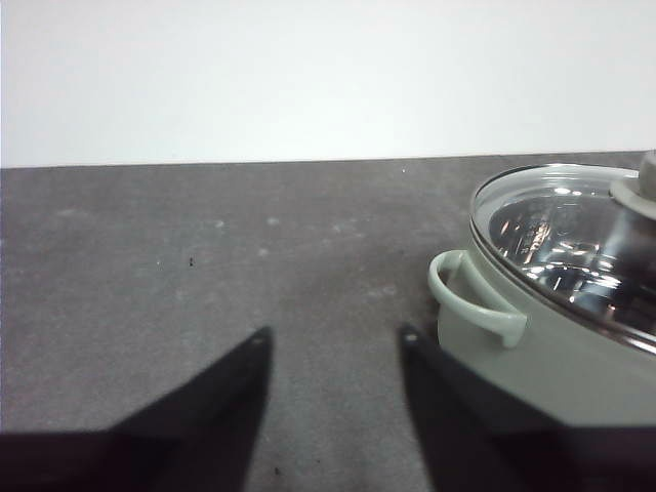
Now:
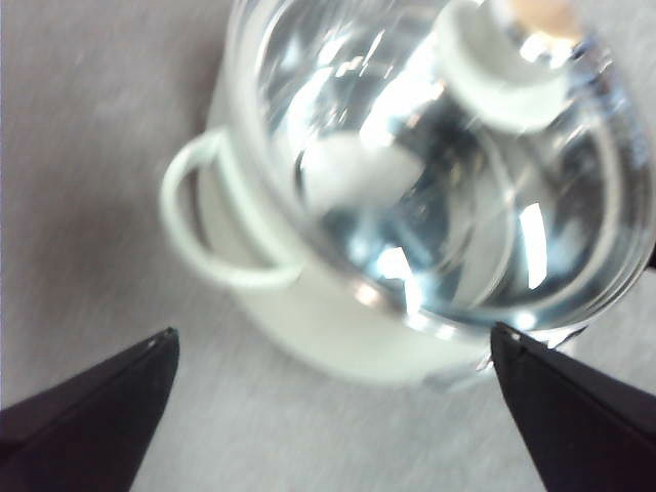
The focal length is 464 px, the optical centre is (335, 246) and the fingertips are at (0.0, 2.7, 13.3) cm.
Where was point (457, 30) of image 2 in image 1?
[631, 190]
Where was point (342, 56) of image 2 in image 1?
[550, 260]
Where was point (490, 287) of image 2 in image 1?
out of view
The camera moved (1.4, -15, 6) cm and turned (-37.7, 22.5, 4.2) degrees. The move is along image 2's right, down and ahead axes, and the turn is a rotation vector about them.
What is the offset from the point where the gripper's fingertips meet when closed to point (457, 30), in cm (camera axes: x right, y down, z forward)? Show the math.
Same point in image 1: (631, 190)
Lens distortion: small
With the camera's turn undone = (631, 190) rotated by (37.7, -22.5, -4.2) degrees = (453, -185)
Parallax in y = -185 − 30 = -215 px
Pixels from centre = -185 − 246 = -431 px
Depth = (focal length × move down − pixels from centre × move ahead) ÷ parallax = (464 × (-15) − (-431) × 6) ÷ (-215) = (-6960 − (-2586)) ÷ (-215) = -4374 ÷ (-215) = 20.3 cm
Right of the camera = (x − centre x) × depth ÷ focal length = (457 − 335) × 20.3 ÷ 464 = 5.3 cm
Down from the camera = (y − centre y) × depth ÷ focal length = (30 − 246) × 20.3 ÷ 464 = -9.5 cm
Offset = (right, down, depth) − fingertips = (5.3, -9.5, 20.3) − (0.0, 2.7, 13.3) = (5.3, -12.2, 7.0) cm
If I closed now, would that point be between the fingertips? no
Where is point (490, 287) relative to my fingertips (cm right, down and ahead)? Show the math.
Same point in image 1: out of view, so can't triangulate
Depth by eye ≈ 30.5 cm
Right of the camera = (x − centre x) × depth ÷ focal length = (490 − 335) × 30.5 ÷ 464 = 10.2 cm
Down from the camera = (y − centre y) × depth ÷ focal length = (287 − 246) × 30.5 ÷ 464 = 2.7 cm
Offset = (right, down, depth) − fingertips = (10.2, 2.7, 30.5) − (0.0, 2.7, 13.3) = (10.2, 0.0, 17.2) cm
If I closed now, would that point be between the fingertips? no
